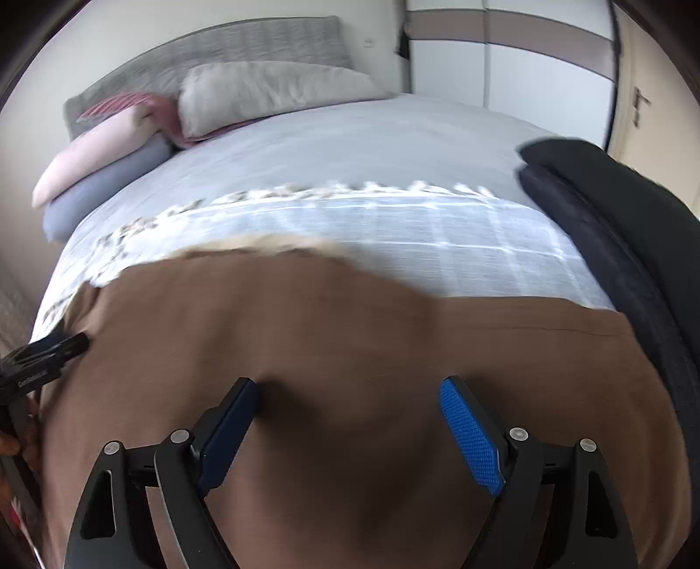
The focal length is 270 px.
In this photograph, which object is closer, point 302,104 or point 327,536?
point 327,536

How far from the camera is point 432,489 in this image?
8.9 cm

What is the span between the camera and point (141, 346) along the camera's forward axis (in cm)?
13.3

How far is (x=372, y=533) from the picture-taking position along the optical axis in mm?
79

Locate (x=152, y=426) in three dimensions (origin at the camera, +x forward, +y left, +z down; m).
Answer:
(0.103, 0.103, 0.063)

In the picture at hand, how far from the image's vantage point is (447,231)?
0.254 metres

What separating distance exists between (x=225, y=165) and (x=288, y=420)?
0.607m

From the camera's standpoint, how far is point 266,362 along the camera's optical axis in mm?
127

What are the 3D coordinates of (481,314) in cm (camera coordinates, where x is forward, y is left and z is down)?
(14.6, -7.7, 0.5)

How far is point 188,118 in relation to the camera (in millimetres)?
669

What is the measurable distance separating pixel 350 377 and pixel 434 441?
0.049 m

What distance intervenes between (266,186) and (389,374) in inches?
15.13

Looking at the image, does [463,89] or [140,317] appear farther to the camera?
[463,89]

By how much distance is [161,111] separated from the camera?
2.002 feet

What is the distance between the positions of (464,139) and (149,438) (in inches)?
28.21

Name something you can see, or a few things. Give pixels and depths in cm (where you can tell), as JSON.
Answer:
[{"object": "light blue checked throw", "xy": [437, 237], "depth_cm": 24.8}, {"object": "dark jacket", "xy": [612, 210]}]

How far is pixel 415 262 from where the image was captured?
223mm

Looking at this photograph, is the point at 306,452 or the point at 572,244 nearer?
the point at 306,452
